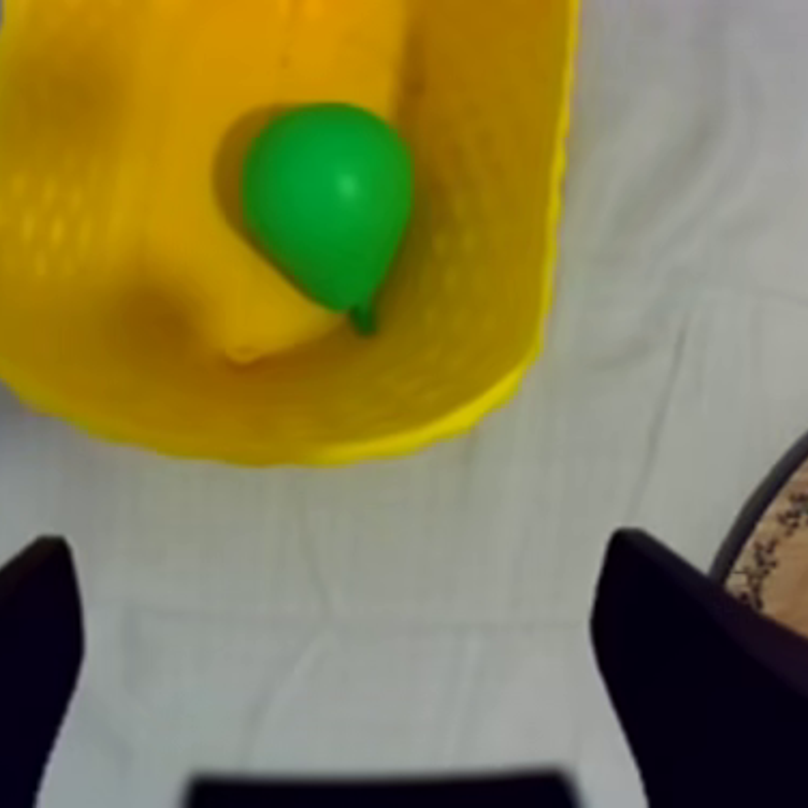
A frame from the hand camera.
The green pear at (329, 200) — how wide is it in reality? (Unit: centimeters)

6.4 cm

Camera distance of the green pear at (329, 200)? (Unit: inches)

11.7 in

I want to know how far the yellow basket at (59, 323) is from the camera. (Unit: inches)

11.6 in

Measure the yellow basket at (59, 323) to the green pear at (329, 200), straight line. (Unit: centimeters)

10.9 cm

